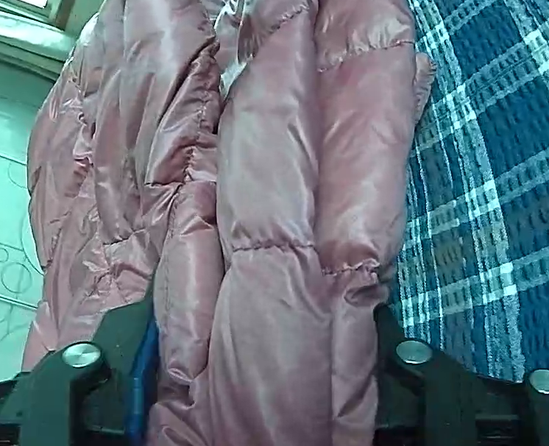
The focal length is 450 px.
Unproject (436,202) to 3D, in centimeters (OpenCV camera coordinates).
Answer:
(5.6, -0.6, 15.1)

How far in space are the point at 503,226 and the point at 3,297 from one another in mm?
2253

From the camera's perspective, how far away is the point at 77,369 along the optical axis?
3.04 inches

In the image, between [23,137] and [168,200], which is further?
[23,137]

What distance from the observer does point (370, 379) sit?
0.285ft

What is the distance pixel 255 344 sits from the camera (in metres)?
0.087

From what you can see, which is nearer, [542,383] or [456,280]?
[542,383]

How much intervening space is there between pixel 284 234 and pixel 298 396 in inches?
1.33

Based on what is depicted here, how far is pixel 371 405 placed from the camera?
0.275ft

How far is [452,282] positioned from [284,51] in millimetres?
88

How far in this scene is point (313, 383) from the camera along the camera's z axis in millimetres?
83

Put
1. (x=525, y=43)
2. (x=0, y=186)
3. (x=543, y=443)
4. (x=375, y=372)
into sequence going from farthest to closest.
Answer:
(x=0, y=186)
(x=525, y=43)
(x=375, y=372)
(x=543, y=443)

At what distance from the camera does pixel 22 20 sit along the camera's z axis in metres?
2.008

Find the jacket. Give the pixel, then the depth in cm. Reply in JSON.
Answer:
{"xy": [241, 118], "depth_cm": 11.3}

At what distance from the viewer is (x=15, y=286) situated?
1942 millimetres

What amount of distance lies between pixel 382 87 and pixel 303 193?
0.039 metres

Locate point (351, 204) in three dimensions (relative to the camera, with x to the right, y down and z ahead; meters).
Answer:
(0.017, -0.004, 0.102)

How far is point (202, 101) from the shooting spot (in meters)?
0.130
